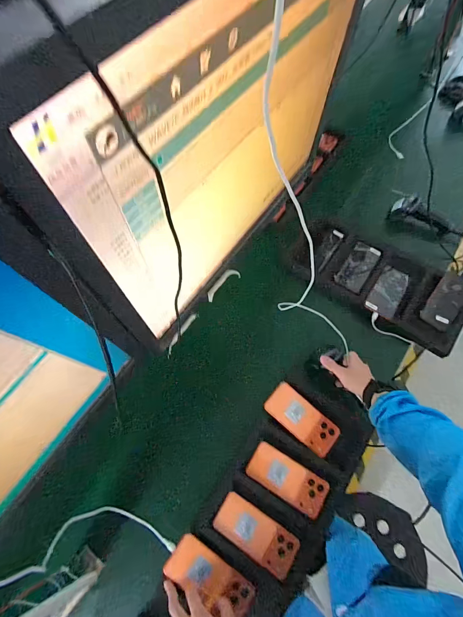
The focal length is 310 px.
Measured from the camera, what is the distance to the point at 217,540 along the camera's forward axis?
2.015 ft

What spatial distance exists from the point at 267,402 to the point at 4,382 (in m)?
0.585

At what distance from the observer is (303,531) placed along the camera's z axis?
611mm

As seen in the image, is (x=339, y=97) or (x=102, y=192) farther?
(x=339, y=97)

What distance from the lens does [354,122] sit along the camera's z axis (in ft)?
3.598

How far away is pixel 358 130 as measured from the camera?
1.100 m

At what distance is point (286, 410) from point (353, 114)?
3.372 feet

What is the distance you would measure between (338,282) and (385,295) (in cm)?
12.7

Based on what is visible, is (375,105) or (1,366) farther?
(375,105)

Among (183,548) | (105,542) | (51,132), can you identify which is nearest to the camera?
(51,132)

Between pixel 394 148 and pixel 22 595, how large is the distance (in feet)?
4.863

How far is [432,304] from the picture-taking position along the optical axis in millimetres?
832

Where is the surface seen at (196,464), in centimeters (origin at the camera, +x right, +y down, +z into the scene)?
(-7.4, 33.0, 66.5)

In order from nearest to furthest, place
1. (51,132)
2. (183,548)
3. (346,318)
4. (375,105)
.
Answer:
(51,132)
(183,548)
(346,318)
(375,105)

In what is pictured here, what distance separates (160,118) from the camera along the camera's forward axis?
17.4cm

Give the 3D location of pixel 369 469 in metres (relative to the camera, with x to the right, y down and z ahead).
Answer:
(0.555, 0.649, 1.265)

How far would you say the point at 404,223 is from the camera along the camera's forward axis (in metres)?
0.953

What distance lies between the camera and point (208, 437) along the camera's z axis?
2.250 feet

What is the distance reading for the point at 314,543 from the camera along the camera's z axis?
0.593 metres

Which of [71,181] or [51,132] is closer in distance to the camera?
[51,132]

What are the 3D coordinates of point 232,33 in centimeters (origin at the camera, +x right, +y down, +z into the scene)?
(0.1, -16.1, 18.4)

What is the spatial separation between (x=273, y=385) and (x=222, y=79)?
626 mm
